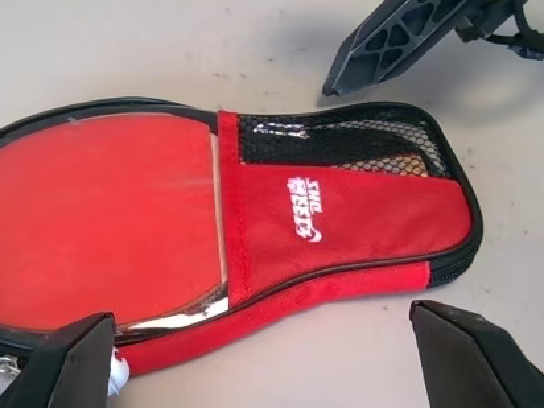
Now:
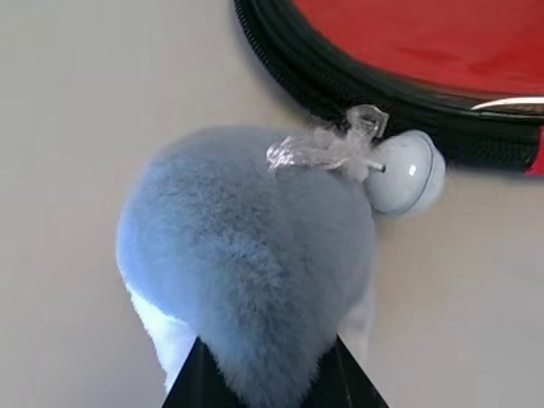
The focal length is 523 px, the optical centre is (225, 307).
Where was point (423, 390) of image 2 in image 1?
out of view
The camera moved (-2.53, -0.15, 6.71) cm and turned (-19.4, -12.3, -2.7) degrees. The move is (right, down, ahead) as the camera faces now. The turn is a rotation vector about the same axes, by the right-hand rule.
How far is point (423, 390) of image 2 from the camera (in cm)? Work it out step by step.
Same point in image 1: out of view, so can't triangulate
Depth by eye ≈ 14.3 cm
